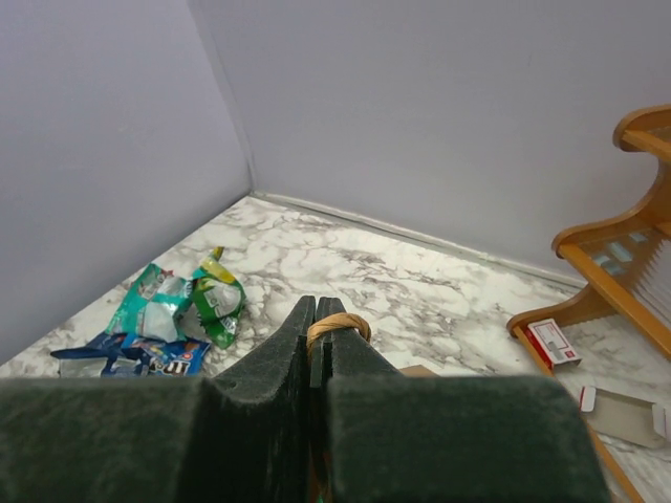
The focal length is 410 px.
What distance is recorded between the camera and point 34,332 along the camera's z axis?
728 mm

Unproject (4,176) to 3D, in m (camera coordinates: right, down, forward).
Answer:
(-0.517, -0.119, 0.633)

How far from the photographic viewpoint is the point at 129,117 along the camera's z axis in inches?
29.98

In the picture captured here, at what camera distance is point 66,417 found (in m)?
0.032

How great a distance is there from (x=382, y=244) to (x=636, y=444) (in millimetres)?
480

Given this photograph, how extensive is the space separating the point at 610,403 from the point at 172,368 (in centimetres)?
55.0

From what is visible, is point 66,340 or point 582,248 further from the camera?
point 66,340

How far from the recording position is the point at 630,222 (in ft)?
1.583

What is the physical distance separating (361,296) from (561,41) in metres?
0.447

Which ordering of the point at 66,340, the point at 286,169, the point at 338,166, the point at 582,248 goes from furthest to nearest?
the point at 286,169, the point at 338,166, the point at 66,340, the point at 582,248

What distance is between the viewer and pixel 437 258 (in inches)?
29.18

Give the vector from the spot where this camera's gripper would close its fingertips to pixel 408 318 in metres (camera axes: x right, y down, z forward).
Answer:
(0.116, 0.082, 0.490)

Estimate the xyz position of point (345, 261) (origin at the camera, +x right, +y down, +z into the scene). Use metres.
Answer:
(0.015, 0.015, 0.767)

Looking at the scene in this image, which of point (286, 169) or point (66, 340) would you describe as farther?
point (286, 169)

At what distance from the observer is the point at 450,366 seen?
1.840 ft

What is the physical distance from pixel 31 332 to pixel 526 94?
89.1 centimetres

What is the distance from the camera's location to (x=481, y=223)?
0.712m

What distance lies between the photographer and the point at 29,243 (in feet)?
2.249

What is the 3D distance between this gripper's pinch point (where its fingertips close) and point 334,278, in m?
0.585

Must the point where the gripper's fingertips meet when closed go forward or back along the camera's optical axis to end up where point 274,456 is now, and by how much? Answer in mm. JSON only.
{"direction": "back", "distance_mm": 93}

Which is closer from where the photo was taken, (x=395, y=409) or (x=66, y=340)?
(x=395, y=409)

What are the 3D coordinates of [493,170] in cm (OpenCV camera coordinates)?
(24.4, -13.0, 64.4)

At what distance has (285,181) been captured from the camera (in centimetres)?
96.6

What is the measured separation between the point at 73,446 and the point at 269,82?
86.7cm

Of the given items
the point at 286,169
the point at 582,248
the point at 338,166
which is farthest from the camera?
the point at 286,169

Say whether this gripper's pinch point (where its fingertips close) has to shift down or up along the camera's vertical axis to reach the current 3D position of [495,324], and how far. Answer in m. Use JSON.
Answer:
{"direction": "down", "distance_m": 0.086}

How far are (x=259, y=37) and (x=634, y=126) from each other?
2.080 ft
